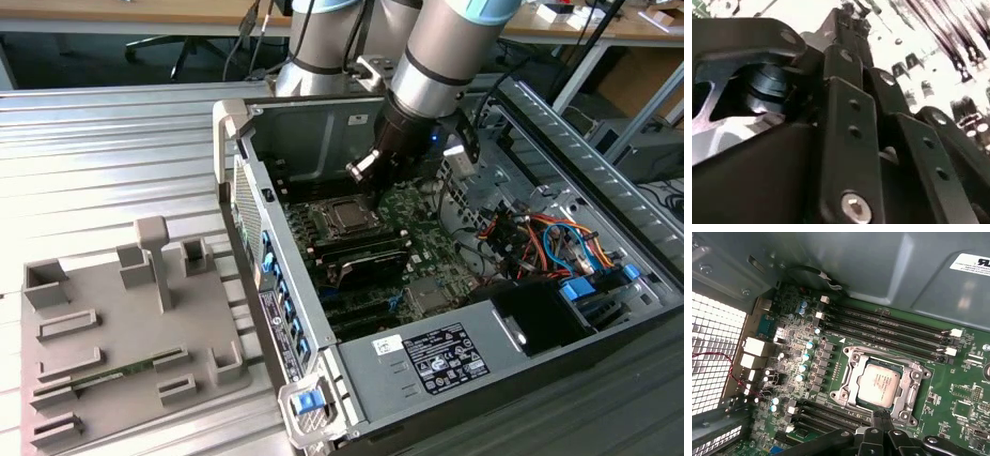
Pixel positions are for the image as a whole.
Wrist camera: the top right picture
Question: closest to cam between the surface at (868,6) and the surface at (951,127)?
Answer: The surface at (951,127)

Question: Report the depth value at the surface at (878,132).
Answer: 4.7 inches

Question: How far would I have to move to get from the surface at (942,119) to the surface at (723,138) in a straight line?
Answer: 6.3 inches

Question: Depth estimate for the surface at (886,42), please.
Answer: 8.4 inches

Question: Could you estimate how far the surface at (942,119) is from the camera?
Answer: 5.4 inches

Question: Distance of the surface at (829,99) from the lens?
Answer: 3.9 inches

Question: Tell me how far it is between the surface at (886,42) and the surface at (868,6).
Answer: 1.0 inches

